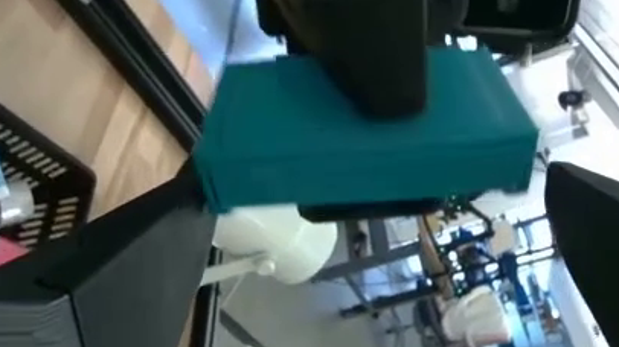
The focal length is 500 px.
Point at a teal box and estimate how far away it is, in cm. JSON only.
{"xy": [290, 149], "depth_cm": 9.2}
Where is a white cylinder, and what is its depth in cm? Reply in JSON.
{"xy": [266, 230], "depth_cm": 45.8}
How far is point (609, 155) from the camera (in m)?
4.701
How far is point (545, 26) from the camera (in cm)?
18.9
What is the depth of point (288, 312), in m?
2.694
